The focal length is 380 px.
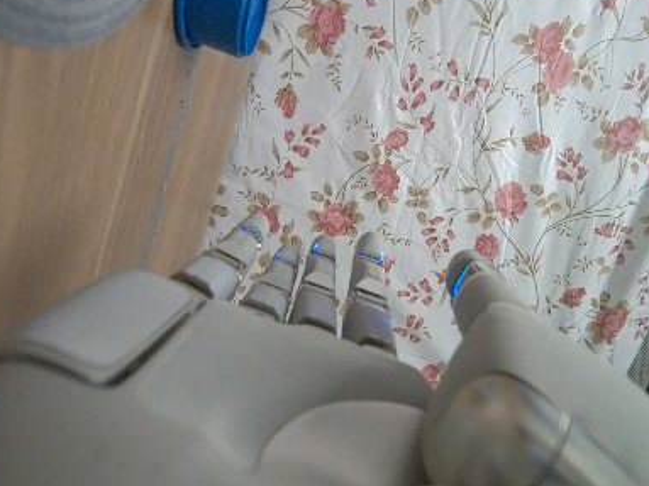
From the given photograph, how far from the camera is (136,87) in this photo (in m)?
0.241

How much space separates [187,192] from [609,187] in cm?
69.5

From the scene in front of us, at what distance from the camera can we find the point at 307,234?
651mm

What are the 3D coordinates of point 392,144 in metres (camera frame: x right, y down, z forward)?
(0.114, -0.152, 0.624)

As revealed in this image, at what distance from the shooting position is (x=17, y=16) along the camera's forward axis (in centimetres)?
7.8

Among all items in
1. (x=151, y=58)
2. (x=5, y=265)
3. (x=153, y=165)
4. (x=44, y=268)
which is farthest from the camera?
(x=153, y=165)

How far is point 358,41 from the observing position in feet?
1.919

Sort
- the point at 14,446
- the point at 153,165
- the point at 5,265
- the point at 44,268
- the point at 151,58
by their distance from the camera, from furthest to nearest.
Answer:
the point at 153,165 > the point at 151,58 > the point at 44,268 > the point at 5,265 > the point at 14,446

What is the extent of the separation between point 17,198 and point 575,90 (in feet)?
2.439

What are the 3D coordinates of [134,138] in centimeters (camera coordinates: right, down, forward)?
(-12.9, -6.7, 26.1)

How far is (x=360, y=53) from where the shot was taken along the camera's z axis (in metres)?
0.589

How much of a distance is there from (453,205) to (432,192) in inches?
1.74

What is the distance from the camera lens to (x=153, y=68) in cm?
25.7

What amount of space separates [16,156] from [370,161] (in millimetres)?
521

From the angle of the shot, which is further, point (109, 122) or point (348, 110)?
point (348, 110)

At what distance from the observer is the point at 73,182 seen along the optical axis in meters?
0.206

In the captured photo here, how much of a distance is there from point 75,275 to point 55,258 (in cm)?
3.0

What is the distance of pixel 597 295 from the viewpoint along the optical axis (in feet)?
2.315

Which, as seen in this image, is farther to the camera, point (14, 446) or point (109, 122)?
point (109, 122)

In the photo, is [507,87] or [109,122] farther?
[507,87]

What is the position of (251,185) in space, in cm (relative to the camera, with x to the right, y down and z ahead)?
(-11.9, -8.8, 62.6)

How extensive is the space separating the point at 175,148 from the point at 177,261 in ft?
0.597

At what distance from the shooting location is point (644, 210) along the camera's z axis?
2.223 ft
